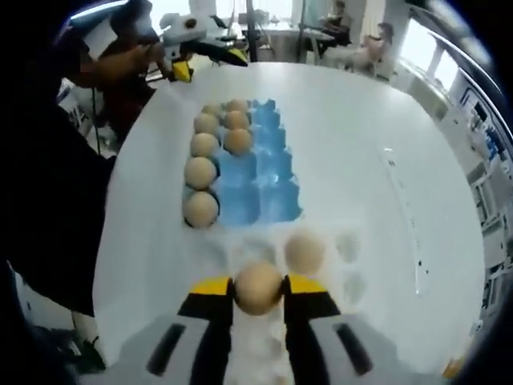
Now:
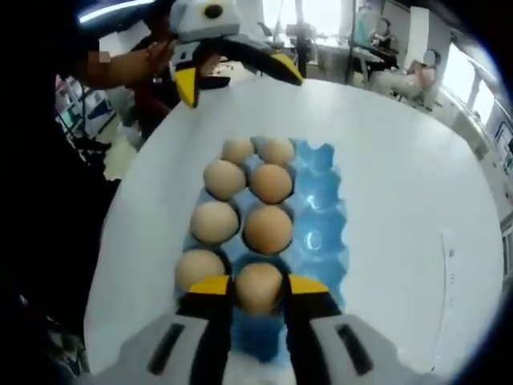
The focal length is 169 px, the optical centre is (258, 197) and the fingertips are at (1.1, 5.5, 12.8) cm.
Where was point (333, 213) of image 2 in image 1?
[283, 154]
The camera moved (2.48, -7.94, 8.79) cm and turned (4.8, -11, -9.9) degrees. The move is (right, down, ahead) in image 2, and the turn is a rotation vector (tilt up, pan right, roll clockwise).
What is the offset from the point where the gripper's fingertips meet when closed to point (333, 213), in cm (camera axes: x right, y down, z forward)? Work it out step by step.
In image 1: (283, 154)
Lens distortion: too large to triangulate
Depth by eye ≈ 15.0 cm
Right of the camera ≈ 7.1 cm
Down from the camera ≈ 1.5 cm
Offset = (right, down, depth) - fingertips = (7.1, 1.5, 15.0) - (1.1, 5.5, 12.8) = (6.0, -4.0, 2.2) cm
Is that point where the fingertips would close? no
